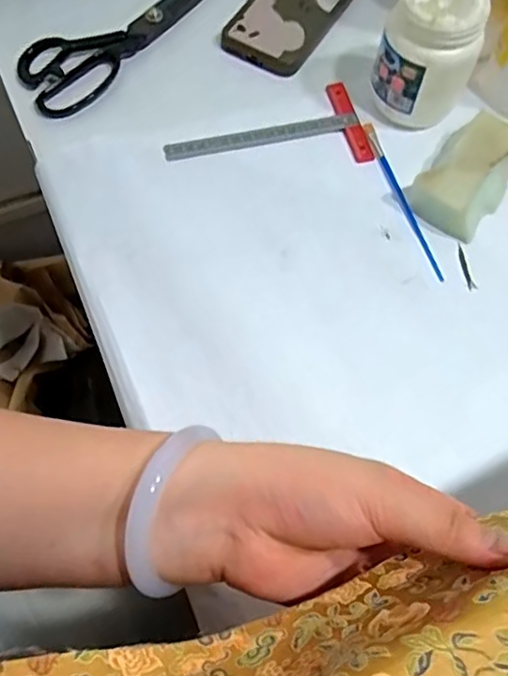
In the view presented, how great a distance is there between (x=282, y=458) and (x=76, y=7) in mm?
584

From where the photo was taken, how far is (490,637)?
19.6 cm

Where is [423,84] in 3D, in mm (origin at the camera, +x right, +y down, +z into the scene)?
(134, -199, 494)

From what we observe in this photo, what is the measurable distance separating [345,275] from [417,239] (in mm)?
68

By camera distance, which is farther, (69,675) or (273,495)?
(273,495)

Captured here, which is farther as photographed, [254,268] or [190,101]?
[190,101]

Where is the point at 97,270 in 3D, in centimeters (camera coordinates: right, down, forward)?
(-11.5, -4.9, 44.5)

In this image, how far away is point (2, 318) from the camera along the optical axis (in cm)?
84.4

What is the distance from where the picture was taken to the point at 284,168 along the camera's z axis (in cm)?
50.5

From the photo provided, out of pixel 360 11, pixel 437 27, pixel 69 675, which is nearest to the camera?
pixel 69 675

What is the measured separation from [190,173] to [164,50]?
149 mm

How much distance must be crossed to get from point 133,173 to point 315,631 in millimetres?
381

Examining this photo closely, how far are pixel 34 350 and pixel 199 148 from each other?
517mm

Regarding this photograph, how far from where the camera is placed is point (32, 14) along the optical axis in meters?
0.64

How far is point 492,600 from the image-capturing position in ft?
0.67

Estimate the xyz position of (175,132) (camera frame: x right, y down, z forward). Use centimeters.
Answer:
(-6.7, -17.2, 52.4)

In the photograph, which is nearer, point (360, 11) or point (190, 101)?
point (190, 101)

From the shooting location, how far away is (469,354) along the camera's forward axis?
0.44m

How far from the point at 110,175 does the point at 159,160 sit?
43mm

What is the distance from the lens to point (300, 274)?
471 millimetres

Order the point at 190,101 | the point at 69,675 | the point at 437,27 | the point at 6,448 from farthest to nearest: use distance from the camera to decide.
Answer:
the point at 190,101 → the point at 437,27 → the point at 6,448 → the point at 69,675

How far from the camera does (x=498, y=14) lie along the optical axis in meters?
0.54

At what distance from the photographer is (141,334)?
433mm
